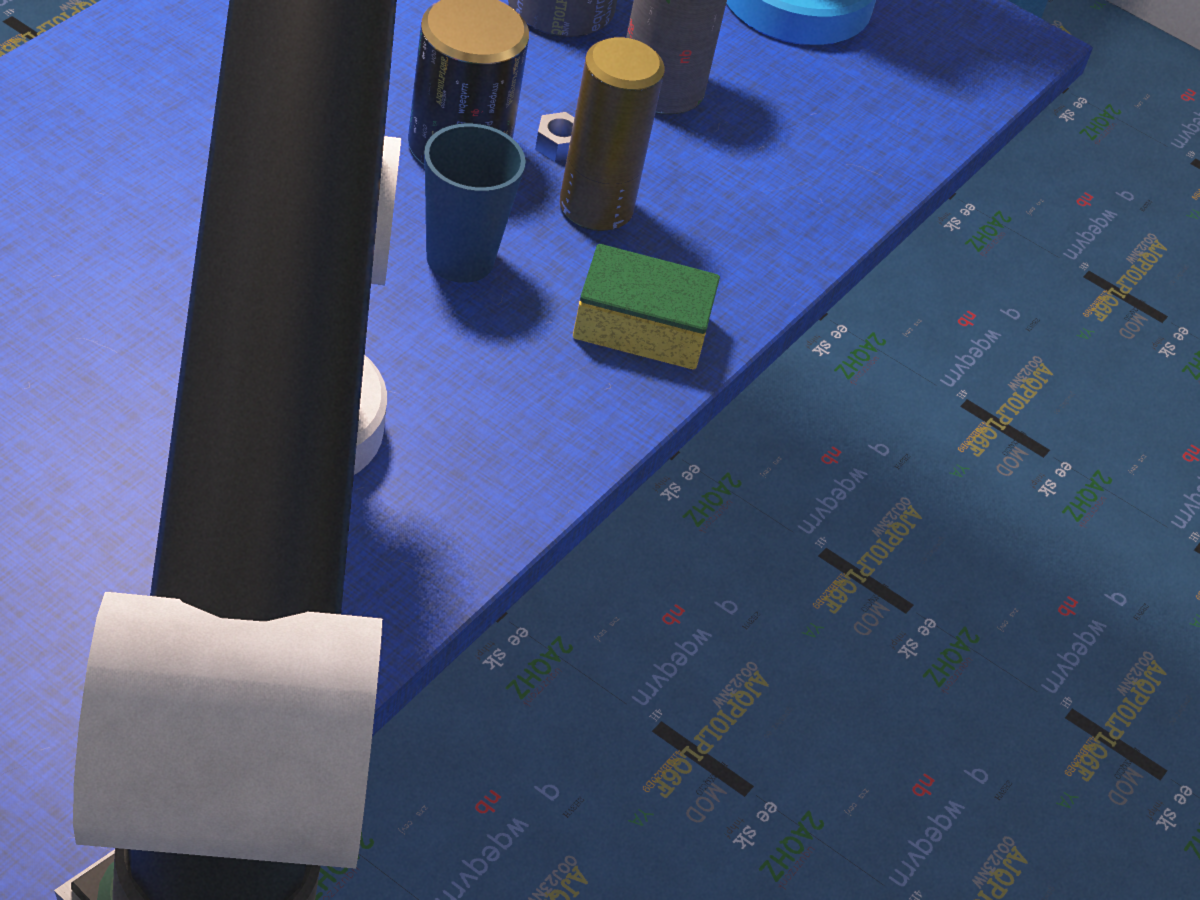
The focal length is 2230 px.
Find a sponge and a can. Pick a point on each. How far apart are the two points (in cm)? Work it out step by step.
Sponge: at (645, 306), depth ≈ 145.7 cm
Can: at (611, 133), depth ≈ 149.1 cm
Offset across the image ≈ 12.0 cm
Depth offset = 149.1 − 145.7 = 3.4 cm
Total distance = √(offset across the image² + depth offset²) = √(12.0² + 3.4²) = 12.5 cm
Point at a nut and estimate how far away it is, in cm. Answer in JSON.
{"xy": [555, 135], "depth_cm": 159.6}
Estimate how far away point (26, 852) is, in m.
1.17
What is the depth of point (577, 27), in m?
1.69
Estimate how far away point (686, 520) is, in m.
2.60
